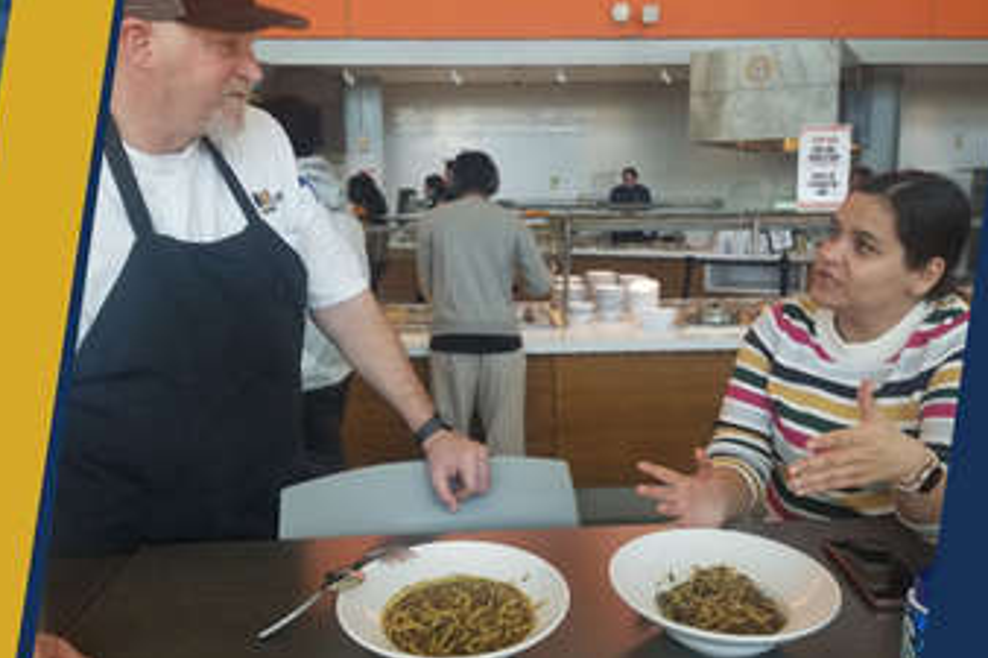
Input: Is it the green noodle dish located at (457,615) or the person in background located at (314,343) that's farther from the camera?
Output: The person in background
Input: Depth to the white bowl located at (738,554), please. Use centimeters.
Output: 117.7cm
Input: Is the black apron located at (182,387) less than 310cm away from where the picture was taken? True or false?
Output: True
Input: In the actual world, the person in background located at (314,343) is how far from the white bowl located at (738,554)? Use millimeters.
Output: 1451mm
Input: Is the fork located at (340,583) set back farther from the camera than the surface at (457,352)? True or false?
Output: False
